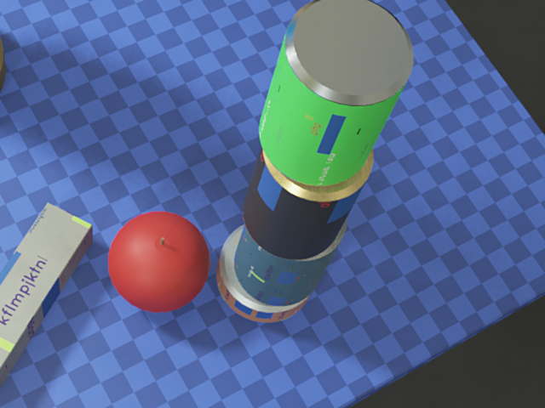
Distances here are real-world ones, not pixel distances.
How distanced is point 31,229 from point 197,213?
150 mm

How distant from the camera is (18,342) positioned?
2.675 feet

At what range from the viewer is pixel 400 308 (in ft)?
2.998

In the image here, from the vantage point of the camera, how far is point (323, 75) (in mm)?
568

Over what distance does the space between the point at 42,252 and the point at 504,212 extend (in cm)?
42.6

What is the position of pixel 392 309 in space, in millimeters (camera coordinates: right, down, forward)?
(106, 93, 912)

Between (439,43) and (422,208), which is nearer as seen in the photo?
(422,208)

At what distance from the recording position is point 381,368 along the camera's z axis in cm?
88.8

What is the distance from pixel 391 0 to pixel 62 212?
0.413 metres

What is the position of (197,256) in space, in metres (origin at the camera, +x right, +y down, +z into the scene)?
(-0.061, 0.042, 0.833)

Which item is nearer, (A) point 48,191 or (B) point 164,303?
(B) point 164,303

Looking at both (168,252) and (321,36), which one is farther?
(168,252)

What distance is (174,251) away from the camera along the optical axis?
0.822 m

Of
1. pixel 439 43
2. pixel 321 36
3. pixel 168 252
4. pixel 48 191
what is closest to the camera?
pixel 321 36

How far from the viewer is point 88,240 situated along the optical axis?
0.878 m

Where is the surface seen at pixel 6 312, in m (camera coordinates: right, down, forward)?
(-0.210, 0.086, 0.820)

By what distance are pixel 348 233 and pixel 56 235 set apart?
26.1 cm

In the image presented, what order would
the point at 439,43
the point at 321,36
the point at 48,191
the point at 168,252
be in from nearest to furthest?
1. the point at 321,36
2. the point at 168,252
3. the point at 48,191
4. the point at 439,43

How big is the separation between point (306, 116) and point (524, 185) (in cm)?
45.5

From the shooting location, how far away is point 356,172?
0.663 m

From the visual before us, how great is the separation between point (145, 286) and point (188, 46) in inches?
11.01

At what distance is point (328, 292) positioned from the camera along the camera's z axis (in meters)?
0.910

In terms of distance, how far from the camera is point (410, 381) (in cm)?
153.7
